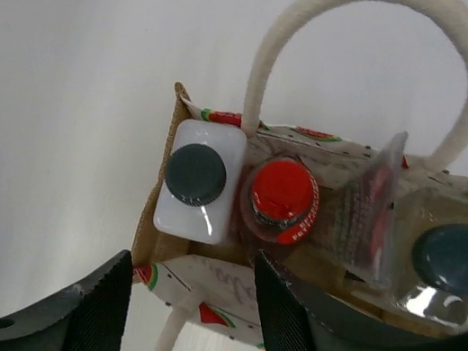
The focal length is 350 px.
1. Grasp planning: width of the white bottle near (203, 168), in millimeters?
Approx. 44 millimeters
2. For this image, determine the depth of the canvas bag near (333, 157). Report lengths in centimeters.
Approx. 24.0 centimeters
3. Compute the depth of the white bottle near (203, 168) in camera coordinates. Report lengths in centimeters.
Approx. 19.4 centimeters
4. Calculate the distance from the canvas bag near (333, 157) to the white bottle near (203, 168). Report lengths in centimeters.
Approx. 10.1 centimeters
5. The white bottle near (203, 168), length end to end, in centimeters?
Approx. 7.3 centimeters
